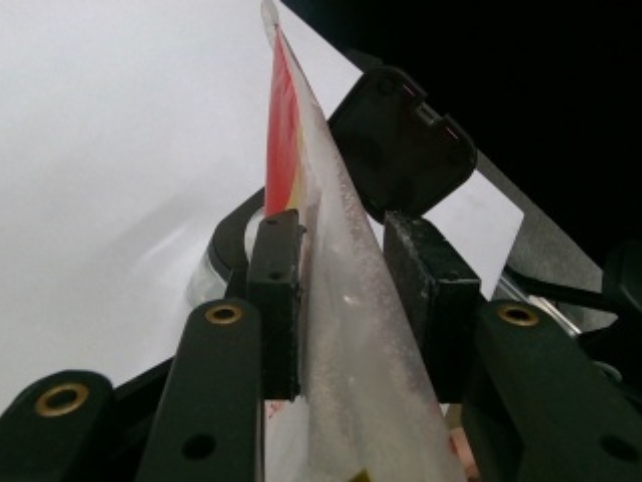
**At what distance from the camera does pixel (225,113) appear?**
354 millimetres

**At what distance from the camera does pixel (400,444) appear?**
65 millimetres

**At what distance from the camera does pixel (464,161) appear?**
212 millimetres

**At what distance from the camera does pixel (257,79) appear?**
383 millimetres

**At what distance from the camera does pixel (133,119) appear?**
316 millimetres

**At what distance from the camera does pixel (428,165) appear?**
220 millimetres

